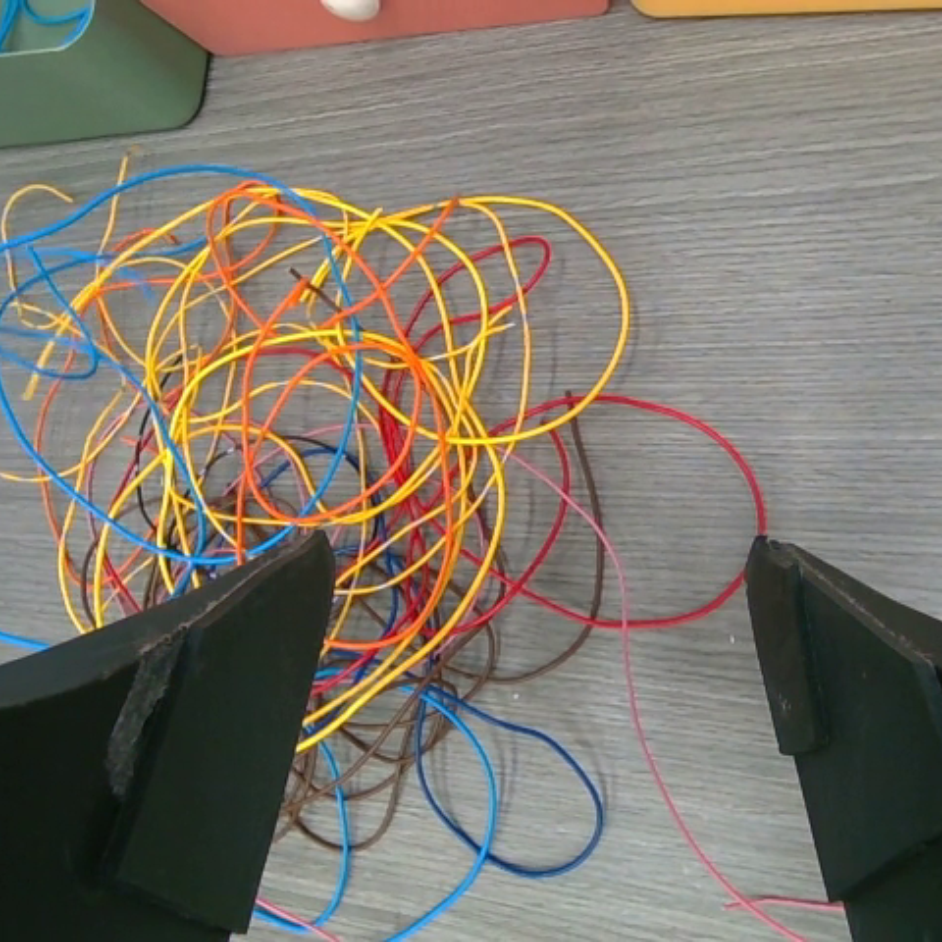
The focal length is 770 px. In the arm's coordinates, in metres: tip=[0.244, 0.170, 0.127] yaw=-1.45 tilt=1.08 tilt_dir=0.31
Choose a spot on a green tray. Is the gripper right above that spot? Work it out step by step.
Green tray: pixel (130, 77)
Going straight down, the gripper lands at: (656, 580)
Gap right in the image ≈ -0.200 m
Gap up in the image ≈ 0.201 m
Image right, in the arm's axes = (cos(yaw), sin(yaw)) = (cos(-1.45), sin(-1.45)) = (0.121, -0.993)
Image up, in the arm's axes = (-sin(yaw), cos(yaw)) = (0.993, 0.121)
Move = gap right × image right + gap up × image up = -0.200 × (0.121, -0.993) + 0.201 × (0.993, 0.121) = (0.175, 0.223) m
Goal = tip + move = (0.244, 0.170) + (0.175, 0.223) = (0.419, 0.393) m
Distance to move = √(0.175² + 0.223²) = 0.283 m
Lined up (within 0.02 m)? 0.283 ≥ 0.02, so no
